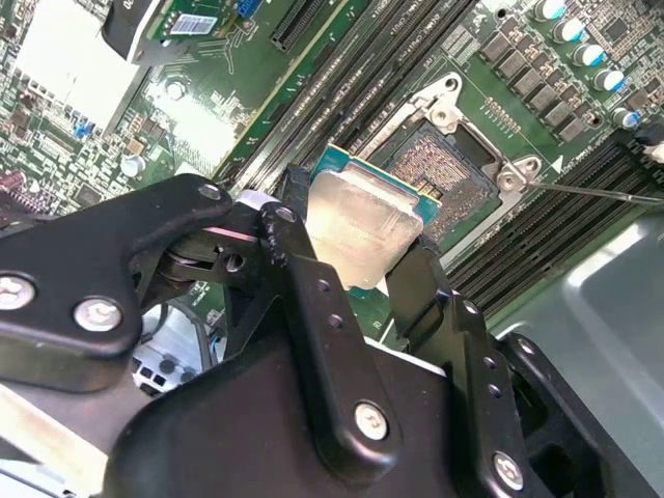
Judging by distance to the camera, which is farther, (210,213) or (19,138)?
(19,138)

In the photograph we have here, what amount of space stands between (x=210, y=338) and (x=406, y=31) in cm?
18.5

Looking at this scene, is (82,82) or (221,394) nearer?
(221,394)

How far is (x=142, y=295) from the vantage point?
0.088 m

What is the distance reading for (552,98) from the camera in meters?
0.174

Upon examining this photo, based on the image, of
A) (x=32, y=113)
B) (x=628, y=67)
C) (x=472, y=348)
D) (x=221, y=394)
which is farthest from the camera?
(x=32, y=113)

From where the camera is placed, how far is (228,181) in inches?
7.69

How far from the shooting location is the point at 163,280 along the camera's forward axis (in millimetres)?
97

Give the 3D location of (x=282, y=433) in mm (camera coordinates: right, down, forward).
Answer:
(-7, 27, 60)

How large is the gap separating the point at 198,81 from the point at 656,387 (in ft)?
0.746

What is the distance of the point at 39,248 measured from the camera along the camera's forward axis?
0.064 m

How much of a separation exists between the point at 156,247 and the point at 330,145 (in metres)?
0.067

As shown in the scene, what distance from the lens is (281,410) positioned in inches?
2.51

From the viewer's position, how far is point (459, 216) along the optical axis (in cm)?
20.6

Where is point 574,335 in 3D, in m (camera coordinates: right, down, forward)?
(0.118, 0.043, 0.197)

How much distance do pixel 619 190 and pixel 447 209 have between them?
0.082 m

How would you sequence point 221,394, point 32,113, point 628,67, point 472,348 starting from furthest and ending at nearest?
point 32,113
point 628,67
point 472,348
point 221,394

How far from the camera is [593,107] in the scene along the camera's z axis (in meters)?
0.182

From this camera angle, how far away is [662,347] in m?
0.164

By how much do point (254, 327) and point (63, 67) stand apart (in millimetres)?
161

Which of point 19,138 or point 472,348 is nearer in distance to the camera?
point 472,348

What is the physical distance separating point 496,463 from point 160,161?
193mm

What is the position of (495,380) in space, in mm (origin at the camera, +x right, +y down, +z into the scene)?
(36, 29, 88)
